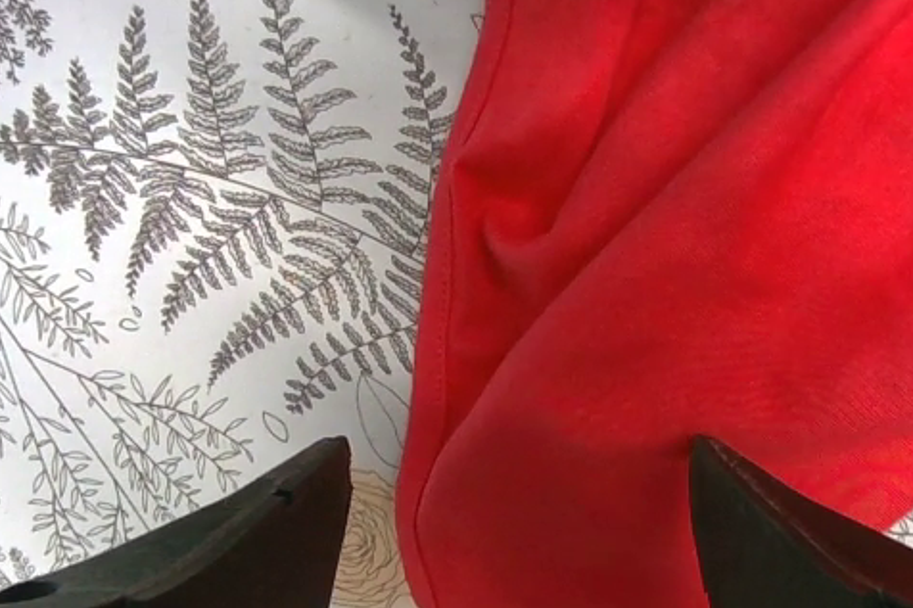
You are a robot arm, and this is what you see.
forward TCP travel left to the red cloth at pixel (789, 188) = 30 mm.
required lateral move for the red cloth = Right.
